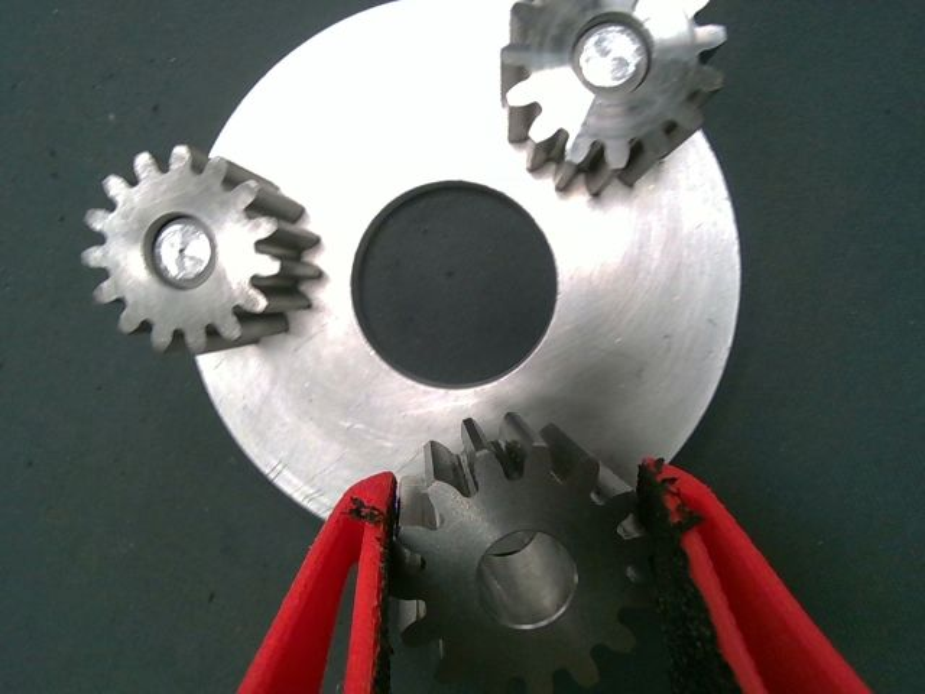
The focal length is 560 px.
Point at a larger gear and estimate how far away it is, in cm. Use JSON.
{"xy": [522, 563], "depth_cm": 9.6}
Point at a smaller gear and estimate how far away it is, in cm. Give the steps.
Position in the image: (207, 242)
Edge pixels: (153, 345), (245, 169)
Span in the image = √((245 - 153)² + (345 - 169)²) = 199 px
True span ≈ 4.1 cm
Depth = focal length × true span / span in the image = 560 × 4.1 / 199 = 11.5 cm
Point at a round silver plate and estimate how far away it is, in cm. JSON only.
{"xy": [383, 107], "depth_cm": 13.2}
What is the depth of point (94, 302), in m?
0.146
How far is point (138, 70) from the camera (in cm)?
14.1
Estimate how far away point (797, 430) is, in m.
0.140
